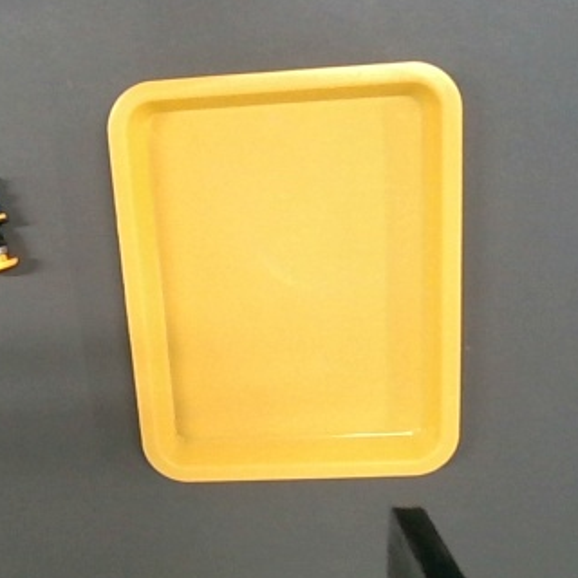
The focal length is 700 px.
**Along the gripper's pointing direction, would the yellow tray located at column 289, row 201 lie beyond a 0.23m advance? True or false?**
true

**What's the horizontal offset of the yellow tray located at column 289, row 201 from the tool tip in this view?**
7.4cm to the right

